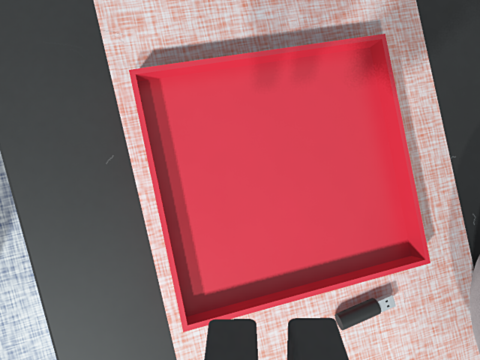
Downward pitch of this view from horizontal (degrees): 79°
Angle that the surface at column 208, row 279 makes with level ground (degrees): 0°
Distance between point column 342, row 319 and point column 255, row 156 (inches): 4.8 inches
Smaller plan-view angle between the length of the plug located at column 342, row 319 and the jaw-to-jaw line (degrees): 18°
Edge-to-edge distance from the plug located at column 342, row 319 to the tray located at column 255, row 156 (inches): 0.7 inches
